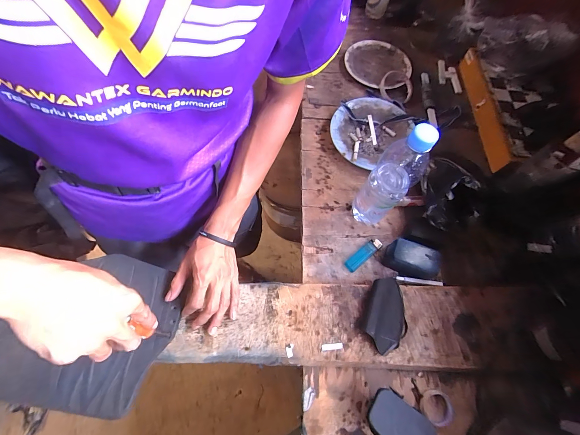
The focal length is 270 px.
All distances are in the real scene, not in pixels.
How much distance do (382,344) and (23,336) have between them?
427mm

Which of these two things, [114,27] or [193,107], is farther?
[193,107]

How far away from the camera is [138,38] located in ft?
0.651

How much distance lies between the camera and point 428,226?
50.4cm

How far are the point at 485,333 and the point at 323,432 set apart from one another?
0.307 m

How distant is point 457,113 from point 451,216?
325mm

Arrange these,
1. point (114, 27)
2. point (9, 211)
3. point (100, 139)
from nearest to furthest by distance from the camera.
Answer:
point (114, 27) < point (100, 139) < point (9, 211)

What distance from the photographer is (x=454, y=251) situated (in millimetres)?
541

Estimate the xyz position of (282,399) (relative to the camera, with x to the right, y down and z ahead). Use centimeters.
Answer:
(-2.8, 71.3, 106.5)

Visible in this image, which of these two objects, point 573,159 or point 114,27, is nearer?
point 114,27

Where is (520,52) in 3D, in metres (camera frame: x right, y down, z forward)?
(0.561, -0.403, 0.664)

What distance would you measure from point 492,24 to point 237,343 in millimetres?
874

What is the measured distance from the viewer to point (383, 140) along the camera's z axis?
0.620m

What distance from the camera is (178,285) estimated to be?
0.436 meters

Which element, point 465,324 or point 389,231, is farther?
point 389,231

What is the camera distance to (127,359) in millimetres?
405

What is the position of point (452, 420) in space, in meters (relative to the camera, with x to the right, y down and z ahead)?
(0.242, 0.302, 0.405)

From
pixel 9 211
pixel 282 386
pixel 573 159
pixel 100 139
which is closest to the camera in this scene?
pixel 100 139

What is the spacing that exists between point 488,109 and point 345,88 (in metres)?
0.337

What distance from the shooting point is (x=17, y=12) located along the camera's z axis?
16.2 cm

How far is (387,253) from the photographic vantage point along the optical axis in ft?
1.671

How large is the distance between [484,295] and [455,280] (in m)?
0.056

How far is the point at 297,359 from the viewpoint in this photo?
427 millimetres
